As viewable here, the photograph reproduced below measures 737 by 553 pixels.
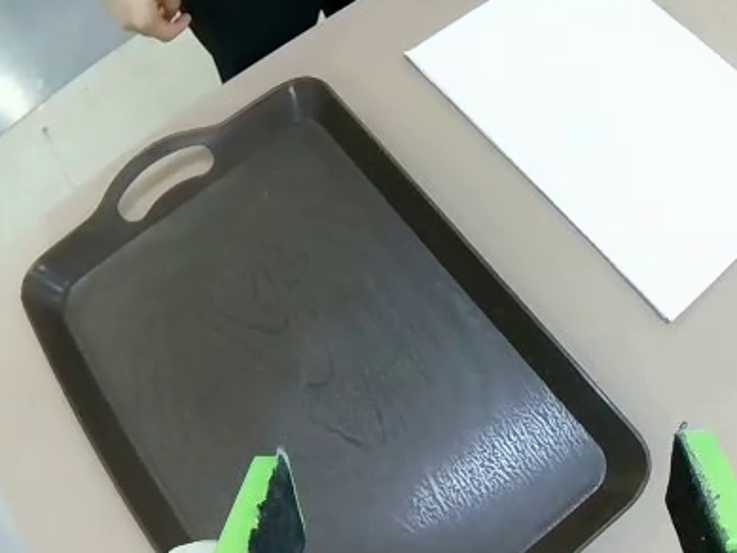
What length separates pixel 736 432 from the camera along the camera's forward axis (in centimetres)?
41.1

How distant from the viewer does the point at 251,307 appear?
1.574 feet

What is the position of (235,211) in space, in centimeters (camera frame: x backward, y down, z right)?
(-50.7, -4.8, -10.0)

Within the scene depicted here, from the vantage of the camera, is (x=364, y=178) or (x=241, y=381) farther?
(x=364, y=178)

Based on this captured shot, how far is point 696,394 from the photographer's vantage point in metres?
0.424

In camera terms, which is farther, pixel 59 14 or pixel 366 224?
pixel 59 14

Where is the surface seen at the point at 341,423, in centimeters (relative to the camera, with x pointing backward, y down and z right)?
(-44.5, 9.7, -1.9)

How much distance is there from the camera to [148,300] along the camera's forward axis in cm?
49.0

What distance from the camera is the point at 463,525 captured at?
16.26 inches

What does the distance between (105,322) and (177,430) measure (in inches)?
4.00

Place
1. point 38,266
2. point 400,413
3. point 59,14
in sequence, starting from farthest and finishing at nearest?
point 59,14 → point 38,266 → point 400,413

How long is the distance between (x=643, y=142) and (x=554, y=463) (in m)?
0.254

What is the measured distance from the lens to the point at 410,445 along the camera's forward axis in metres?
0.435

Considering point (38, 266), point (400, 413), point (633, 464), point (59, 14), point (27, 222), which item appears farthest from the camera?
point (59, 14)

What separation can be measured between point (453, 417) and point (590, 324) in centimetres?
11.3

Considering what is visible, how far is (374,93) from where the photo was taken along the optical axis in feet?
1.750

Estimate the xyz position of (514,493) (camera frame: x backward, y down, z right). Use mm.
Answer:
(-416, 140, 91)

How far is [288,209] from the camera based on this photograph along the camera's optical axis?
1.646ft

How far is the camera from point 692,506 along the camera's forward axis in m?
0.112

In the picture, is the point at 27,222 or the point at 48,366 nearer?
the point at 48,366

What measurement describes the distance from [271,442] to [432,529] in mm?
119

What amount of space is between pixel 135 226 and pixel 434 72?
26.6 centimetres

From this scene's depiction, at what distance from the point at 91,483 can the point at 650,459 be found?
38.4 centimetres
